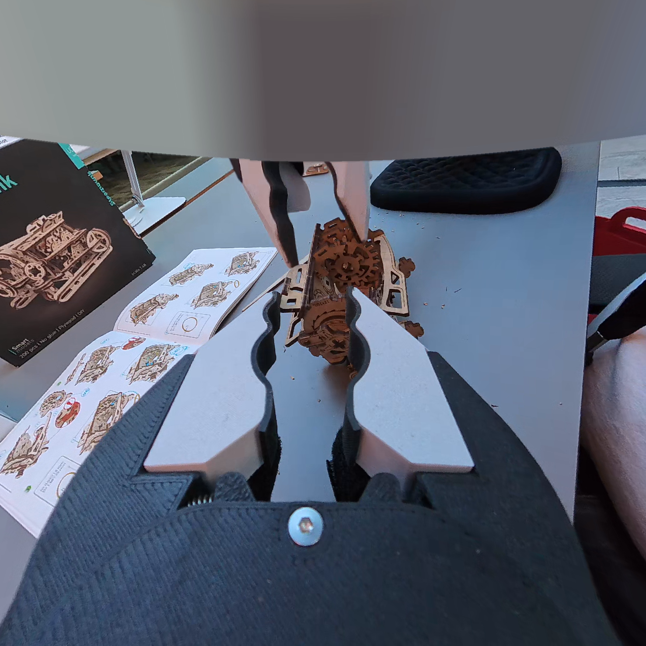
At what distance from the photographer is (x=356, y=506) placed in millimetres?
53

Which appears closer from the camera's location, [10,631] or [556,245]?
[10,631]

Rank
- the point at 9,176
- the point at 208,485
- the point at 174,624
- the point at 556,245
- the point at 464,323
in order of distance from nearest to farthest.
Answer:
the point at 174,624, the point at 208,485, the point at 464,323, the point at 556,245, the point at 9,176

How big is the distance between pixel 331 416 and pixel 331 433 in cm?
1.1

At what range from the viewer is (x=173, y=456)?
65 millimetres

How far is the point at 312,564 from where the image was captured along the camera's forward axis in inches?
1.82

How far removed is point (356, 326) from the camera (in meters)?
0.106

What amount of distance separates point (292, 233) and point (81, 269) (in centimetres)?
30.7

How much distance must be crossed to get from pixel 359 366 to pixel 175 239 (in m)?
0.446

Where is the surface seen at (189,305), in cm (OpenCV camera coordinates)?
(-13.7, -1.8, 30.1)

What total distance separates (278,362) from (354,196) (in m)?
0.132

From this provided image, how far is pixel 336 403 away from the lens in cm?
19.3

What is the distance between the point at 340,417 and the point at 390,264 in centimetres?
9.9

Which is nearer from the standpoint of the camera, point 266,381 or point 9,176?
point 266,381

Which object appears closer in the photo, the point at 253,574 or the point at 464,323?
the point at 253,574

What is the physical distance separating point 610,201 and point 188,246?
1.767m

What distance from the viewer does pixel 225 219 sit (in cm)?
45.2

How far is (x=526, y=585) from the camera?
0.147 feet

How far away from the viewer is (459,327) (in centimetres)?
20.9

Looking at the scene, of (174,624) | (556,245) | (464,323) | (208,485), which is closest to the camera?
(174,624)

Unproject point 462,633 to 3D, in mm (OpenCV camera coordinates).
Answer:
(18, 41, 41)

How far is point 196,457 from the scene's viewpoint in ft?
0.212

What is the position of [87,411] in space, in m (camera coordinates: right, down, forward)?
(-0.192, 0.072, 0.236)
